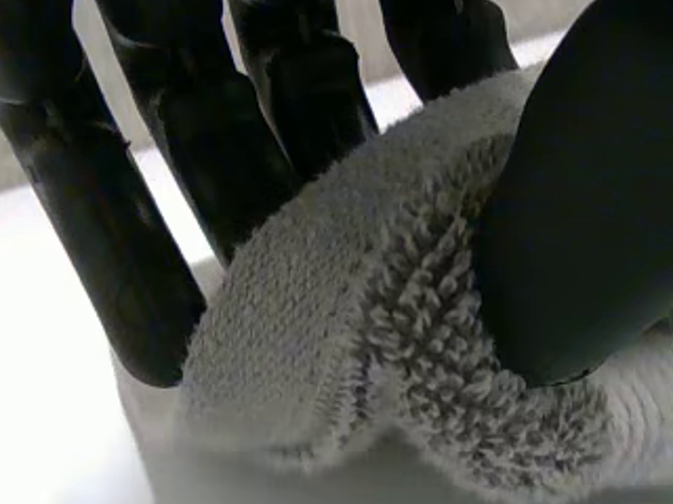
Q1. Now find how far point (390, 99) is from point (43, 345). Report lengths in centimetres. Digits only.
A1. 36.4

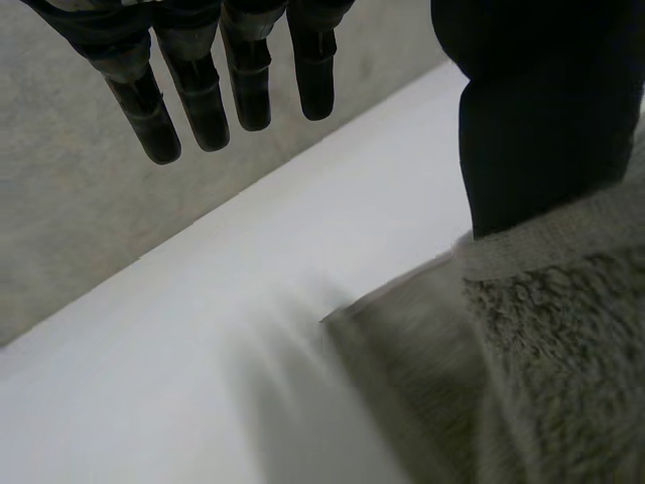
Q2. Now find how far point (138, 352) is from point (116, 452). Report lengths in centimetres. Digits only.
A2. 11.6

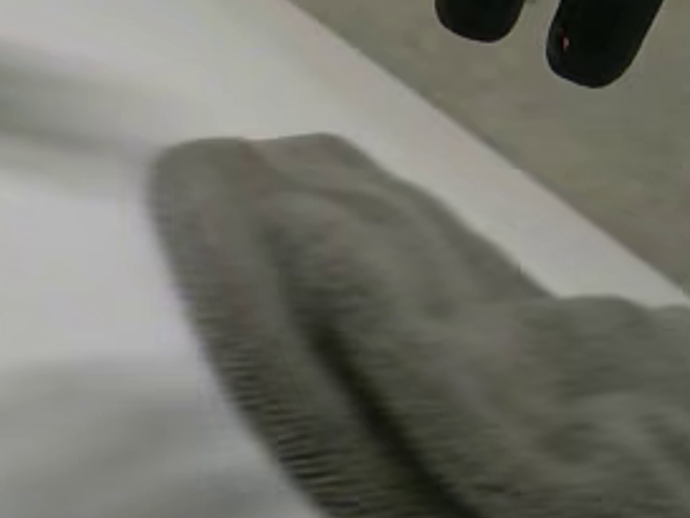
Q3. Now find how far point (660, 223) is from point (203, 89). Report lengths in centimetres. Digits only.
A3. 31.9

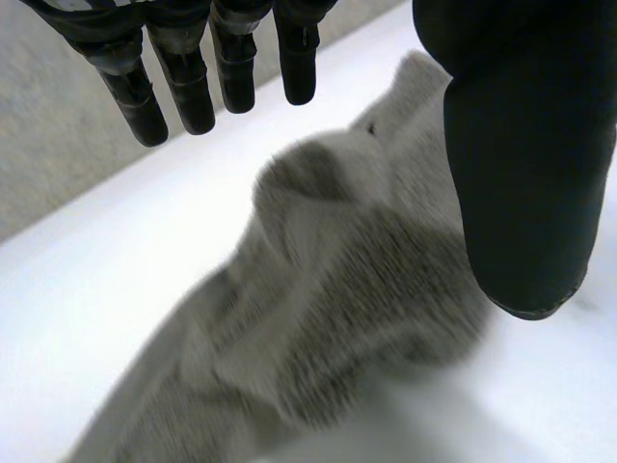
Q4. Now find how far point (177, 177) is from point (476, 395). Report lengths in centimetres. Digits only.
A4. 48.2

